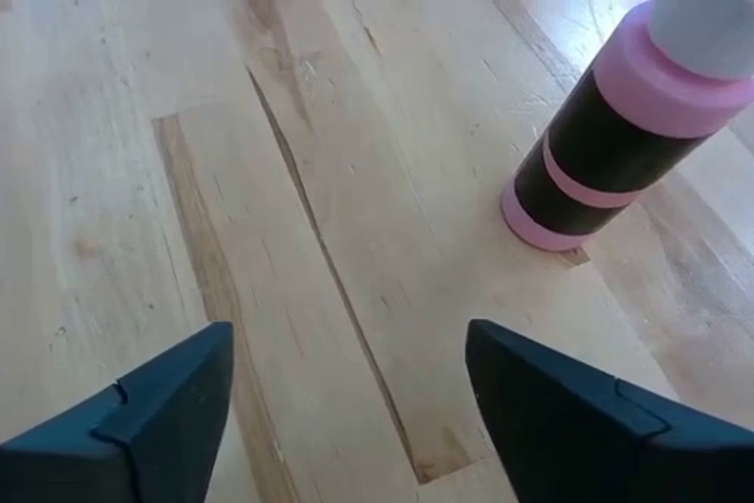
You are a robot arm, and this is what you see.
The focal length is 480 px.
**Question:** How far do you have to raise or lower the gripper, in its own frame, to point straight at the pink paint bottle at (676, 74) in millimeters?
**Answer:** up by 58

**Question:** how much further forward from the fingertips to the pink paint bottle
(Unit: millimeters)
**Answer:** 14

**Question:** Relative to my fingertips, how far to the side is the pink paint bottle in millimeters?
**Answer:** right by 67

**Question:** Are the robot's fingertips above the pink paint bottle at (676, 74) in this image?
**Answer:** no

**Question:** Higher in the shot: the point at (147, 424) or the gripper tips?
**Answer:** the gripper tips

